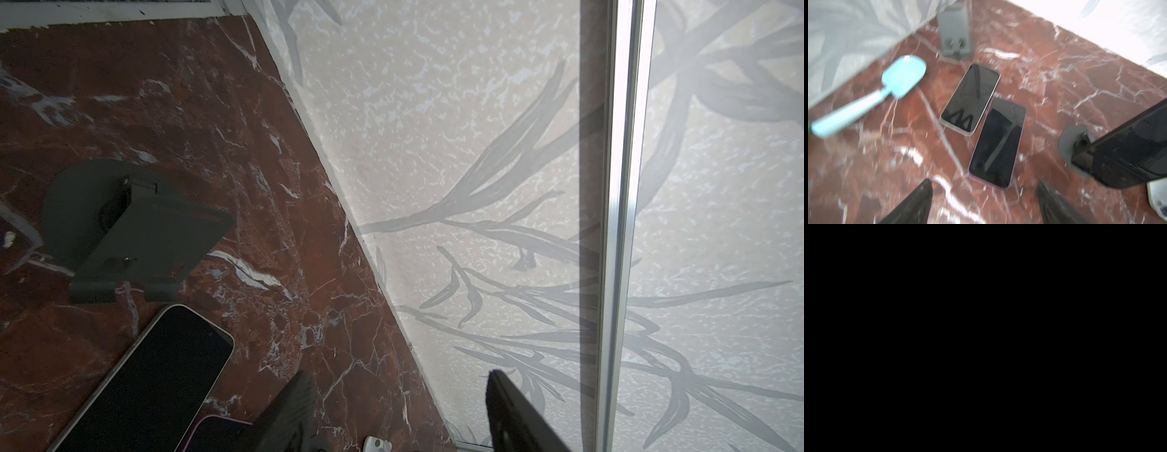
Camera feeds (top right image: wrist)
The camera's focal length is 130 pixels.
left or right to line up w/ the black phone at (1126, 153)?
From the hand's current position, the black phone at (1126, 153) is to the right.
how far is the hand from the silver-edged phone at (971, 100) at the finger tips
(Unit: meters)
The straight-line distance between the gripper tips and the silver-edged phone at (971, 100) is 0.178 m.
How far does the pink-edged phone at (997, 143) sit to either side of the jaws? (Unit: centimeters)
Centering the tool tip on the pink-edged phone at (997, 143) calls for a sideways translation of 2.9 cm right.
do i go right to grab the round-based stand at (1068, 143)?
Yes.
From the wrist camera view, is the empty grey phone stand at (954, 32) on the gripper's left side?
Yes.
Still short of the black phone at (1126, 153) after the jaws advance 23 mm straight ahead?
Yes.
